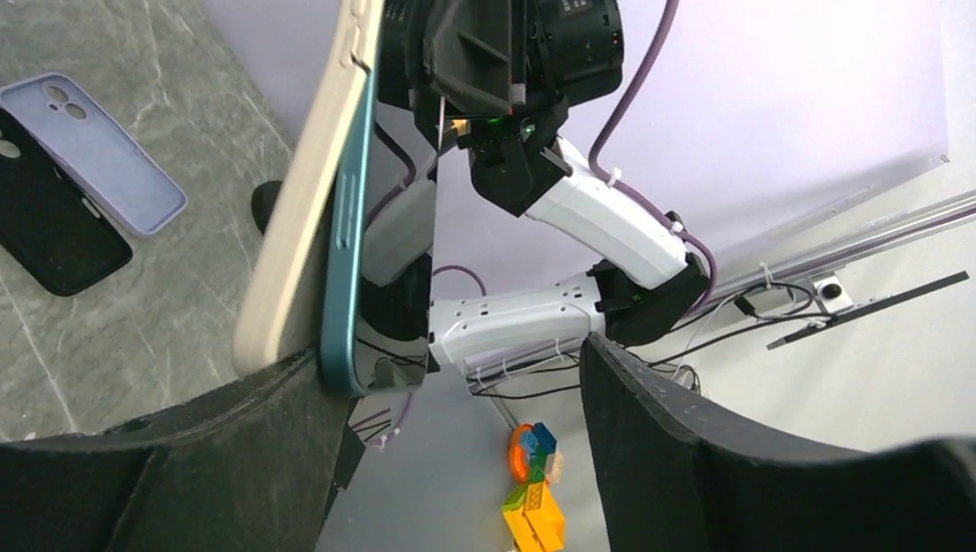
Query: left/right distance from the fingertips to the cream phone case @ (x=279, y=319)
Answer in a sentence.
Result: The off-center distance of the cream phone case @ (x=279, y=319) from the gripper centerline is 0.040 meters to the left.
